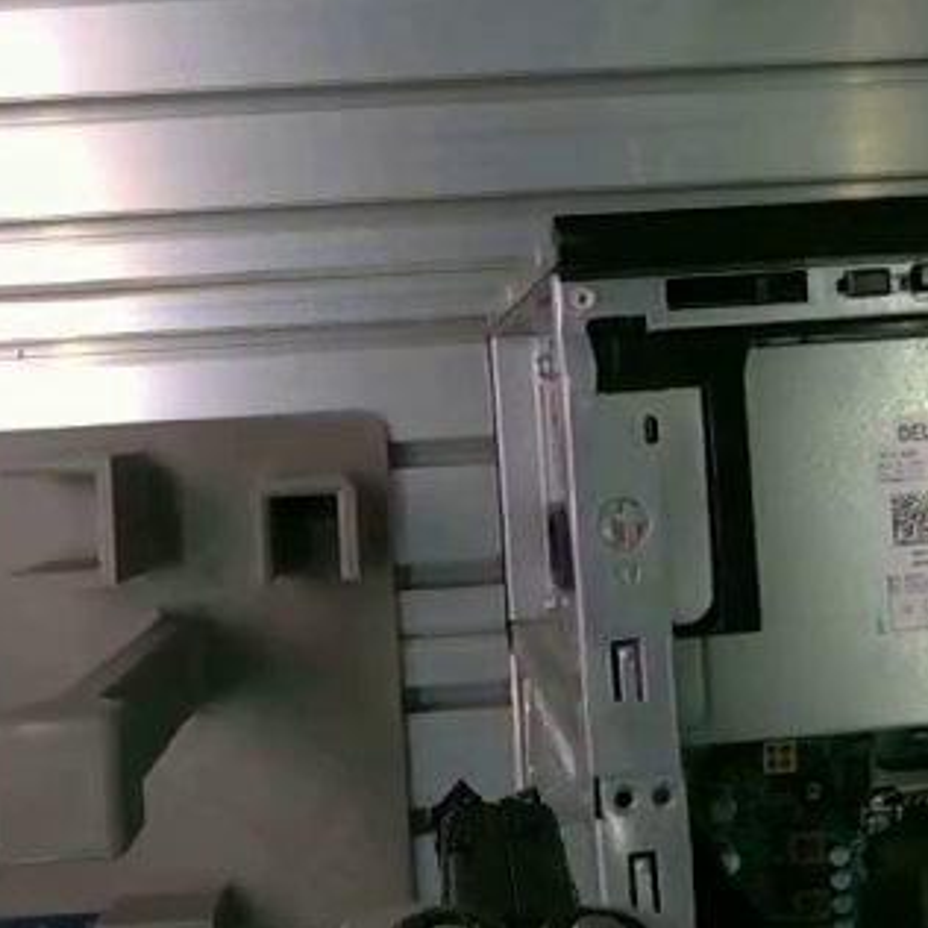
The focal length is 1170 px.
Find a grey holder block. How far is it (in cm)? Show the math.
Pixel: (136, 527)
Endpoints: (89, 460), (100, 586)
Size in the image = sqrt((100 - 89)^2 + (586 - 460)^2) = 126 px
True size ≈ 3.6 cm
Depth = focal length * true size / size in the image = 1170 * 3.6 / 126 = 33.4 cm
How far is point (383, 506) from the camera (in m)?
0.376
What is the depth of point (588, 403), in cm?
21.1
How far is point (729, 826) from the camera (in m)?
0.362
